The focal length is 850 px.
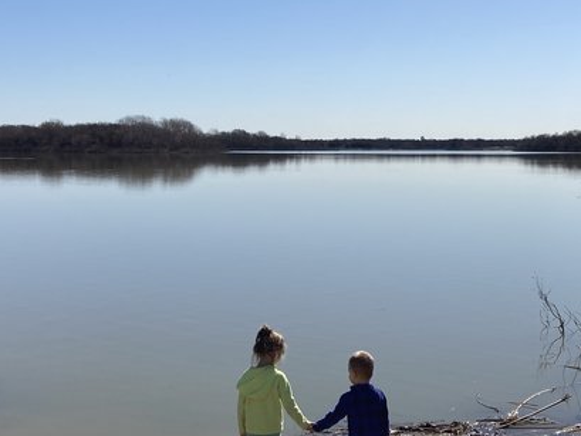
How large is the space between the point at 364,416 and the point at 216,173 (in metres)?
64.6

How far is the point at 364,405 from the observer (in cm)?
678

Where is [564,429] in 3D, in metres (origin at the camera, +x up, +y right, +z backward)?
(-2.85, 3.70, -11.53)

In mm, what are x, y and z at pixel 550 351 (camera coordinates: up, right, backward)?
(-2414, 4718, -15415)

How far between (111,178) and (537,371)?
2054 inches

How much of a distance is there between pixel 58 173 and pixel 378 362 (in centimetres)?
5763

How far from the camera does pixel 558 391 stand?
13330 mm

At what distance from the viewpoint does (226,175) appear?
225 ft

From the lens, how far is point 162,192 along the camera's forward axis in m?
50.0

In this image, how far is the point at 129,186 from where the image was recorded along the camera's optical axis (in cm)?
5429

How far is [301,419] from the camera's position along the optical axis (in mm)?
6743

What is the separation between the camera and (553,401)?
12.9 meters

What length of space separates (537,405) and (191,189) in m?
41.3

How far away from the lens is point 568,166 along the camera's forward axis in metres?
78.5

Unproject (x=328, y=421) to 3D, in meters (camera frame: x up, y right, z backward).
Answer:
(-1.59, 0.31, -6.84)

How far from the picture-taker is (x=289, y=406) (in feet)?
22.5
